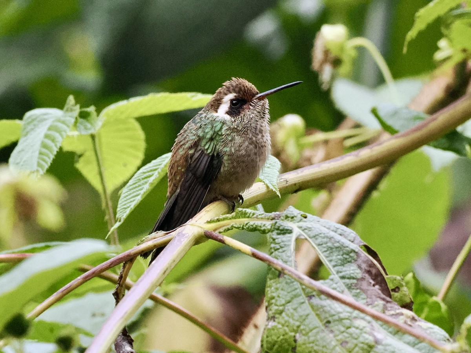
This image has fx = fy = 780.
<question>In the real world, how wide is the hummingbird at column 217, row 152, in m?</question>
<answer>approx. 0.03 m</answer>
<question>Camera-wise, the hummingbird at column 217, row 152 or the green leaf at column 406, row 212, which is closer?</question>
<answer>the hummingbird</answer>
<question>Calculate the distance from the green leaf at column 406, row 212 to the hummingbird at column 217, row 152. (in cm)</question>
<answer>approx. 9 cm</answer>
